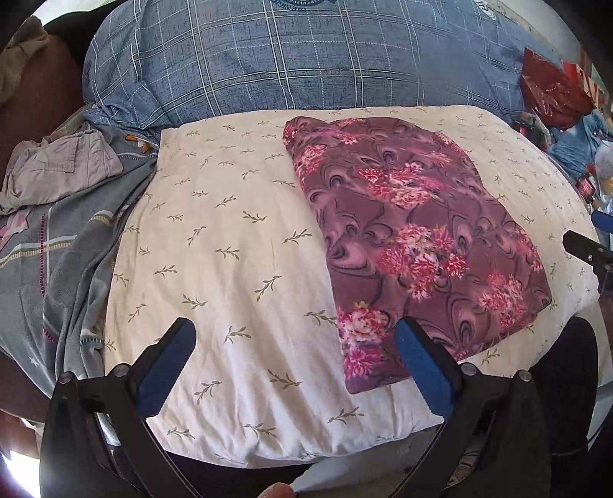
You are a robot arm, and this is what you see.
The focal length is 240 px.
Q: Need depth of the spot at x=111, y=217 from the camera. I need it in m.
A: approximately 0.234 m
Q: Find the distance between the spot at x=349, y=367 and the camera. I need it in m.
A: approximately 0.125 m
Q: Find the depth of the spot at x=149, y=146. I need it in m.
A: approximately 0.338 m
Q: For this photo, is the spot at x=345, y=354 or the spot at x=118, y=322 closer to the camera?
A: the spot at x=345, y=354
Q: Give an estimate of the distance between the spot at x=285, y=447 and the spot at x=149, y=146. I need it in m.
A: approximately 0.480 m
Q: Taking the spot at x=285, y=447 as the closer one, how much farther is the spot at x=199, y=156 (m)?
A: approximately 0.185 m
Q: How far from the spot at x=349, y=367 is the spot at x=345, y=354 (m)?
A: approximately 0.009 m
